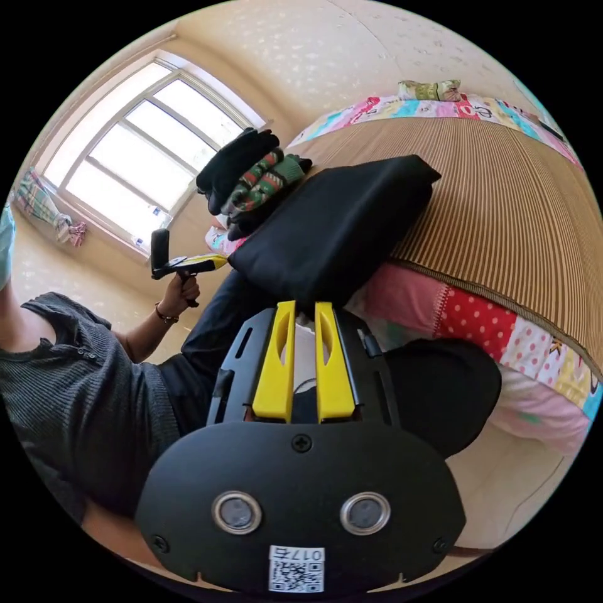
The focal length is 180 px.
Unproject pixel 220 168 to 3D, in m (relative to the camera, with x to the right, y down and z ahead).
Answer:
(-0.273, -0.463, 0.437)

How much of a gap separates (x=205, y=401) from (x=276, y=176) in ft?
2.245

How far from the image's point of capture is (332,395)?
0.212 feet

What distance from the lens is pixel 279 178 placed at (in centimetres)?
49.4

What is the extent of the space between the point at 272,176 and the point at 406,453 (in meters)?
0.685

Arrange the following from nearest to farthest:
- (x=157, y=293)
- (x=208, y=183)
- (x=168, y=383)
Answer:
(x=168, y=383), (x=208, y=183), (x=157, y=293)

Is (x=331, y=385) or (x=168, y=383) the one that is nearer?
(x=331, y=385)

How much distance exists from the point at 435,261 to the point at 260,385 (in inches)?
10.46

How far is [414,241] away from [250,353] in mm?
278

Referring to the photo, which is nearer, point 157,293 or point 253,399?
point 253,399

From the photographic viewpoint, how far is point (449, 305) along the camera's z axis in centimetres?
18.5

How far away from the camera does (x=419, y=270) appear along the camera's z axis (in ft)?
0.711

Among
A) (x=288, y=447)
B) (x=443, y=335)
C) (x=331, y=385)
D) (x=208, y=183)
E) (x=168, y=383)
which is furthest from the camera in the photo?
(x=208, y=183)

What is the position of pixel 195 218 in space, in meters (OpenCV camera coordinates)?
(-1.022, -0.848, 1.358)

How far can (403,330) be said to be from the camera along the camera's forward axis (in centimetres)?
24.3

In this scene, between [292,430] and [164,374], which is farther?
[164,374]

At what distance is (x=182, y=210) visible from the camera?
126.0cm

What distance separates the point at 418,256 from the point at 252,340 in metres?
0.253

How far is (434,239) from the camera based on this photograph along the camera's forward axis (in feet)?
0.708

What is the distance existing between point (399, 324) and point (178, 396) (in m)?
0.437

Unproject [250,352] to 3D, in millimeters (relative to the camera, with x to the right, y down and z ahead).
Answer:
(-25, 21, 82)

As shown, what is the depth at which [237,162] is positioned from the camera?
1.485ft

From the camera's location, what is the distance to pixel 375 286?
0.266 meters
